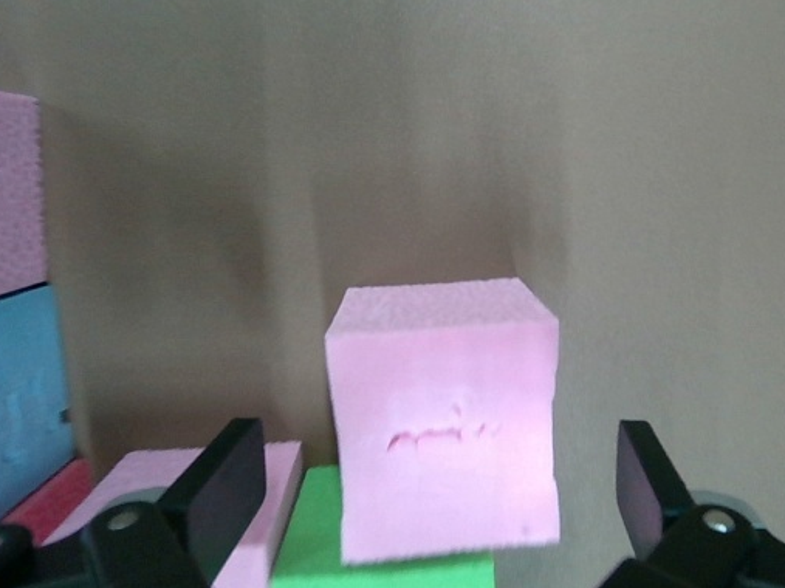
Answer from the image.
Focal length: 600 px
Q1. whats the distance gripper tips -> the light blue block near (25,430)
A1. approximately 0.126 meters

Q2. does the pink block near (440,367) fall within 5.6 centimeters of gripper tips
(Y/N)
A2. Y

